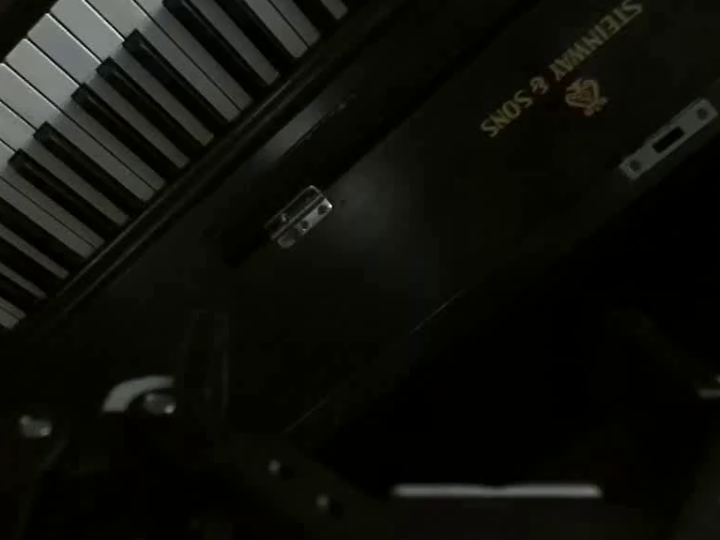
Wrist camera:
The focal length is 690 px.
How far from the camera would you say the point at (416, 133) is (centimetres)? ~44.4 cm
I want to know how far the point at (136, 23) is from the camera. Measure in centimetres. ~46.3 cm
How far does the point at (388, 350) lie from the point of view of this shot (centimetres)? ~46.1 cm
